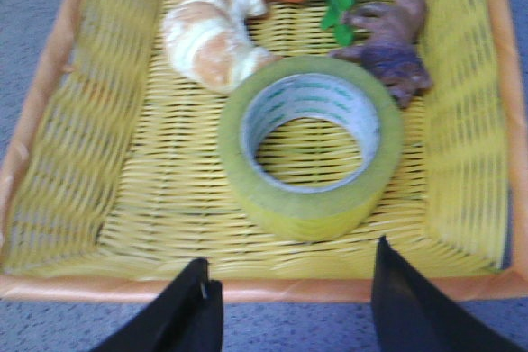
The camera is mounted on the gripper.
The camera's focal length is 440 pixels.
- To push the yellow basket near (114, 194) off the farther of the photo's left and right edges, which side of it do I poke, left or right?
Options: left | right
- left
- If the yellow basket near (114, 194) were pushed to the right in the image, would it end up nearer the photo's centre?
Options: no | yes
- yes
